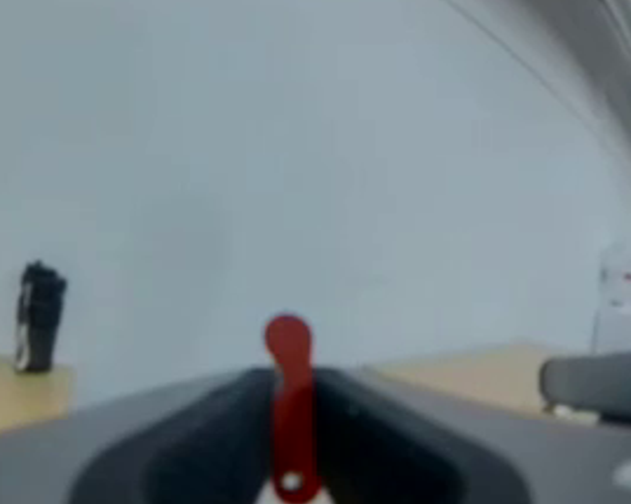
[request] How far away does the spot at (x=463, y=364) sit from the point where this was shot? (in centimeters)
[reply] 109.1 centimeters
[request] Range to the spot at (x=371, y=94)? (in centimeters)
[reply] 102.4 centimeters
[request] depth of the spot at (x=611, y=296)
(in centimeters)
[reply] 237.5 centimeters
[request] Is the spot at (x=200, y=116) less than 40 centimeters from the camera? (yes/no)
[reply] no
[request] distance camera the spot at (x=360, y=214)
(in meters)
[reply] 1.009 meters
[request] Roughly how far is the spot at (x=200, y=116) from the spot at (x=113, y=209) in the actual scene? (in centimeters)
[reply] 28.9 centimeters
